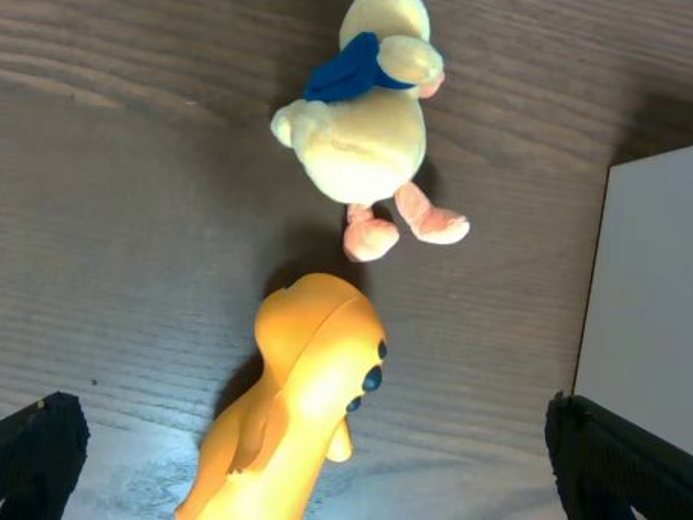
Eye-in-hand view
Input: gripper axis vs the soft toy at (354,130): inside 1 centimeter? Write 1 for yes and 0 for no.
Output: 0
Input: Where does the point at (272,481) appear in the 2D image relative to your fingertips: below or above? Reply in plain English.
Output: In the 2D image, the point at (272,481) is below the fingertips.
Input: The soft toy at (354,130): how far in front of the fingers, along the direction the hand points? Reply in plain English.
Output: Looking down the gripper's axis, the fingertips are behind the soft toy at (354,130) by 6.5 inches.
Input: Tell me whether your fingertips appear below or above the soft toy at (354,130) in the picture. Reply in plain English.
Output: In the picture, the fingertips are below the soft toy at (354,130).
